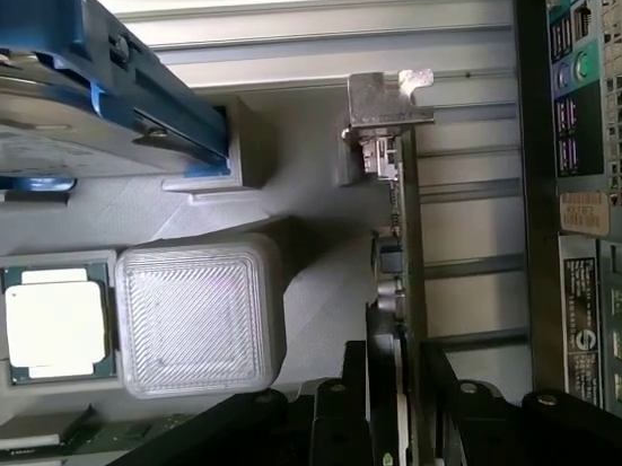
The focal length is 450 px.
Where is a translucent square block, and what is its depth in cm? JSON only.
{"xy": [199, 316], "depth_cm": 7.9}
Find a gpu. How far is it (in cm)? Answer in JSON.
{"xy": [402, 225], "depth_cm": 14.3}
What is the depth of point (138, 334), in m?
0.079
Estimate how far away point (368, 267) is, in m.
0.221
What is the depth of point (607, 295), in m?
0.213
